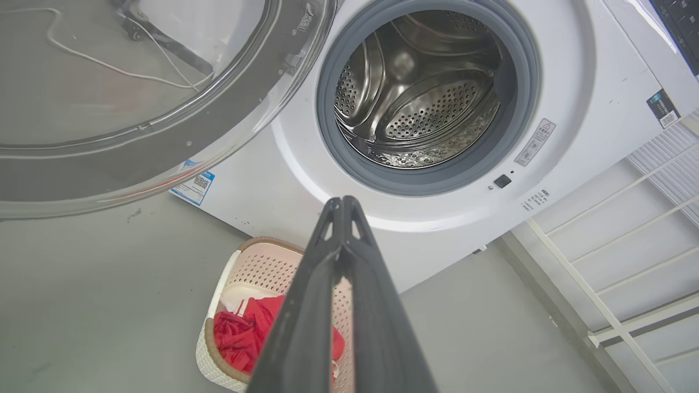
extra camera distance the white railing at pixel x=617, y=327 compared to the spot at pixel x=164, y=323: 0.925 meters
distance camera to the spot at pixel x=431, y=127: 0.839 meters
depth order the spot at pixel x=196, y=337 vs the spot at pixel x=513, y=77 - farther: the spot at pixel x=196, y=337
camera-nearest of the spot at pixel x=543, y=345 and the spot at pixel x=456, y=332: the spot at pixel x=456, y=332
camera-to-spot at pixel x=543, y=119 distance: 0.419 meters
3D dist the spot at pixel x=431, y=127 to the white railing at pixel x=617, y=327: 1.646 meters
